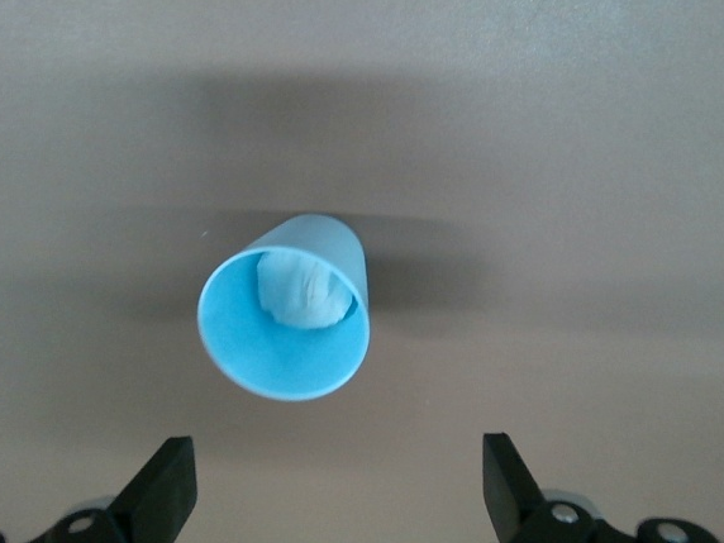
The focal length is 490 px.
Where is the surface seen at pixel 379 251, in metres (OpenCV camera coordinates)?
(0.010, -0.012, 0.291)

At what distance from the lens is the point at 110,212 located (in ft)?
0.99

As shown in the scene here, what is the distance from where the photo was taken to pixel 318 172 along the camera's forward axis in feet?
0.91

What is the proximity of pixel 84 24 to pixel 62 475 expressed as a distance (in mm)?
343

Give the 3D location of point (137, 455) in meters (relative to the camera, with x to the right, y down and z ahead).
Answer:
(-0.174, 0.142, 0.383)

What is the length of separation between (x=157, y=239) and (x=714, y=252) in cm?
32.6

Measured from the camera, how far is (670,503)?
342mm

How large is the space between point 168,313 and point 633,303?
0.29 m

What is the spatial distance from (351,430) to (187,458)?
0.21 m

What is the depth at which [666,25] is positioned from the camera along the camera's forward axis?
22.7 centimetres

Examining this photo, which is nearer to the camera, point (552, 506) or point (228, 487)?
point (552, 506)

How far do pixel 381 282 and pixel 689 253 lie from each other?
0.17 m

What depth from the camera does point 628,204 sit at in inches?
10.33

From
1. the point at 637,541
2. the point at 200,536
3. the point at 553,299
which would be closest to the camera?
the point at 637,541

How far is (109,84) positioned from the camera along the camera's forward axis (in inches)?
10.62

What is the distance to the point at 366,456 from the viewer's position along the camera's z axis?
0.36m

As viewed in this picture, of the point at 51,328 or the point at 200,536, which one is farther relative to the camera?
the point at 200,536

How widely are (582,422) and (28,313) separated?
384 millimetres

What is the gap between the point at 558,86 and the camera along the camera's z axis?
0.24 metres

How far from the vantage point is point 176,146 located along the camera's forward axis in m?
0.28

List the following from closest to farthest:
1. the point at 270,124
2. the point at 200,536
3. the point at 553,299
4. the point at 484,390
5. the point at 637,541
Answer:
the point at 637,541 < the point at 270,124 < the point at 553,299 < the point at 484,390 < the point at 200,536

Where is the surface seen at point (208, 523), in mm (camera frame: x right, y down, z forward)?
(-126, 206, 404)

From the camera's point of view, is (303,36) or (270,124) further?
(270,124)
